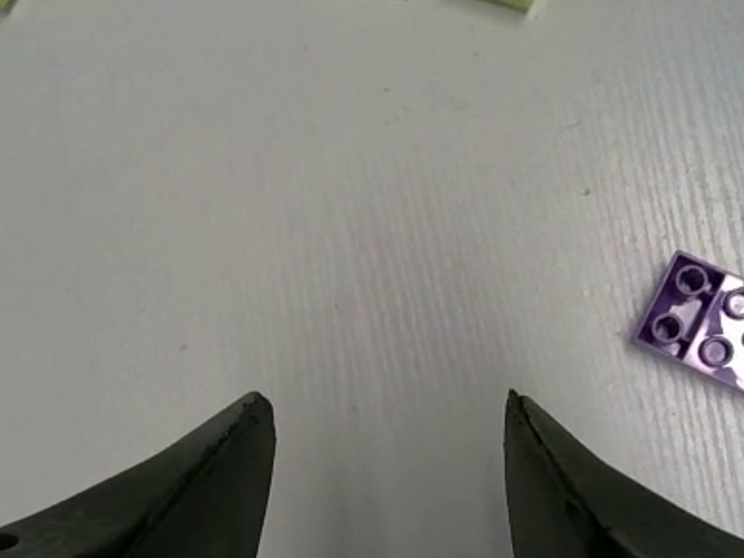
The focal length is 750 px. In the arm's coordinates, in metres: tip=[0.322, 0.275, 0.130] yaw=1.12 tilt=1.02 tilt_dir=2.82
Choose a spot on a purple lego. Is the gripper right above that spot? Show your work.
Purple lego: at (722, 325)
Spot straight below the gripper: (466, 414)
Offset right in the image ≈ 0.080 m
Offset up in the image ≈ 0.027 m
Image right, in the arm's axes = (cos(yaw), sin(yaw)) = (cos(1.12), sin(1.12)) = (0.436, 0.900)
Image up, in the arm's axes = (-sin(yaw), cos(yaw)) = (-0.900, 0.436)
Move = offset right × image right + offset up × image up = 0.080 × (0.436, 0.900) + 0.027 × (-0.900, 0.436) = (0.011, 0.084) m
New position = tip + move = (0.322, 0.275) + (0.011, 0.084) = (0.333, 0.359) m
Length of the move = √(0.011² + 0.084²) = 0.085 m
Lined up (within 0.02 m)? 0.085 ≥ 0.02, so no
